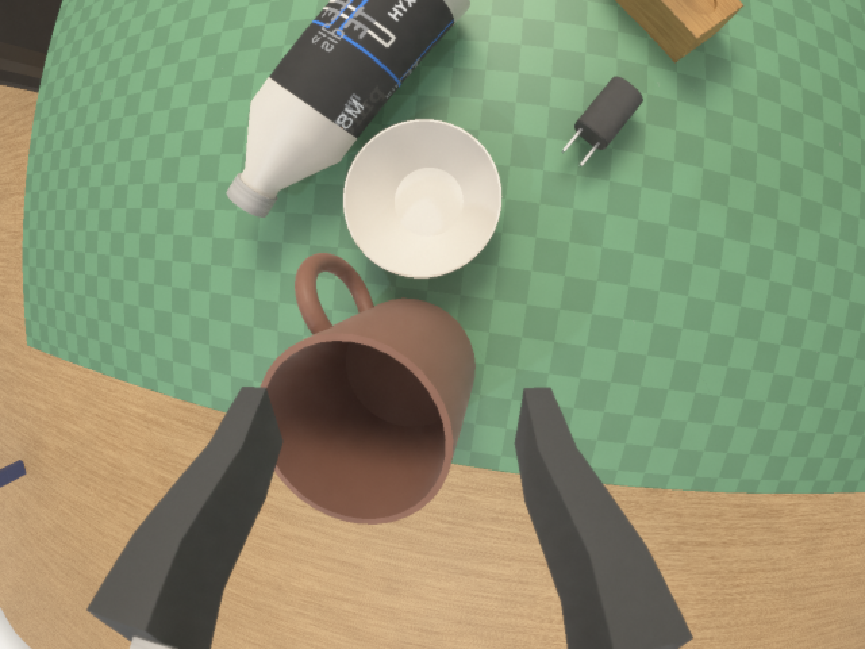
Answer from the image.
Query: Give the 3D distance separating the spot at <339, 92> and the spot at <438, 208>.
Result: 92 millimeters
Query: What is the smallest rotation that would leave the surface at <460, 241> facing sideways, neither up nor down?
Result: 41°
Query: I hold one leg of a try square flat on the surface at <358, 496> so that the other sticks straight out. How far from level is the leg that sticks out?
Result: 0°
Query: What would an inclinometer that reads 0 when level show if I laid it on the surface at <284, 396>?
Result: 90°
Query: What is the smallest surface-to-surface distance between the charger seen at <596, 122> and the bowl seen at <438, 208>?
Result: 43 millimeters
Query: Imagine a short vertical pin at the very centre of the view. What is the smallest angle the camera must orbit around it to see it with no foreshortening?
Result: 76°
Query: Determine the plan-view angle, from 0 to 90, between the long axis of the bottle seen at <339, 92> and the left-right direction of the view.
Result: 51°
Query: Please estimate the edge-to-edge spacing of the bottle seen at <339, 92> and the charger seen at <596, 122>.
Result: 92 millimeters
